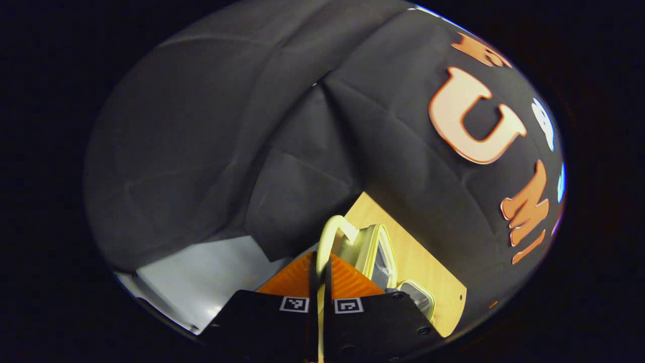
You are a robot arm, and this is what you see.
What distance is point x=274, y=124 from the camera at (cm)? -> 48.6
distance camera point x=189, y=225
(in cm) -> 48.6
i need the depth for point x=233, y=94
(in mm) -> 294
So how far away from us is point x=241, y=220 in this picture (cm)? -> 83.1
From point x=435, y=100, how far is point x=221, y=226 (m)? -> 1.106
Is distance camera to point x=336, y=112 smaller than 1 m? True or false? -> true
